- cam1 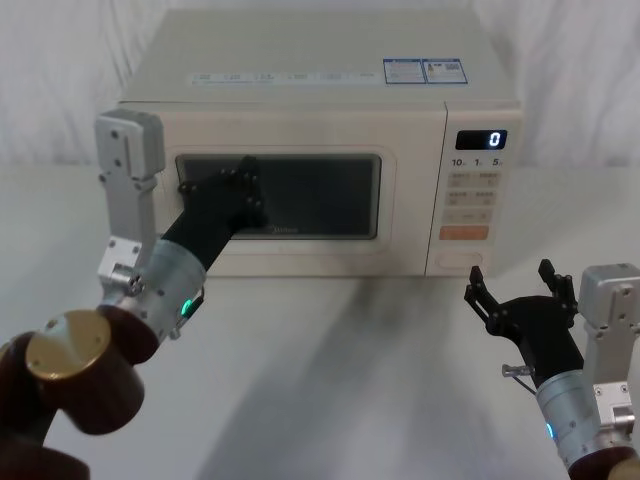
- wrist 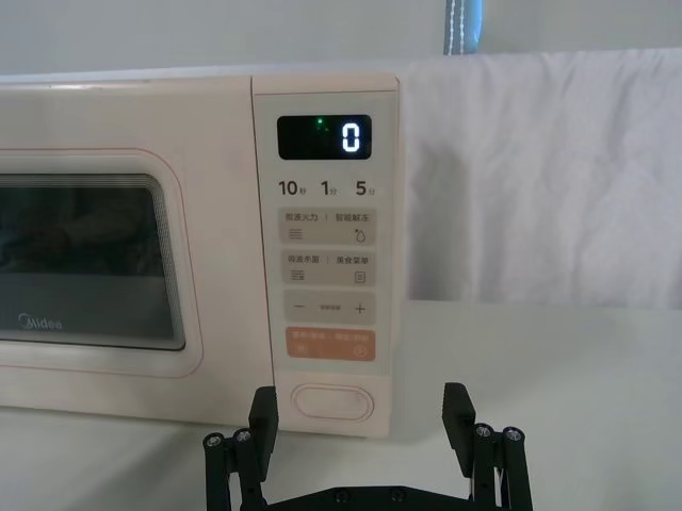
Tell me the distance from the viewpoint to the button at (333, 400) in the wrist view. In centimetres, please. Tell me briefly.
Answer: The camera is 29.4 cm from the button at (333, 400) in the wrist view.
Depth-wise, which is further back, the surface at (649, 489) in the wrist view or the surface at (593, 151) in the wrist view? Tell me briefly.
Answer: The surface at (593, 151) in the wrist view sits farther back.
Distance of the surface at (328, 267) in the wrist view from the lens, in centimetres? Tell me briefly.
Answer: Roughly 26.1 cm from the viewpoint.
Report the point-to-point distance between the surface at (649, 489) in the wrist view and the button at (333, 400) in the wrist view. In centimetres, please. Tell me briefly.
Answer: Roughly 21.6 cm in a straight line.
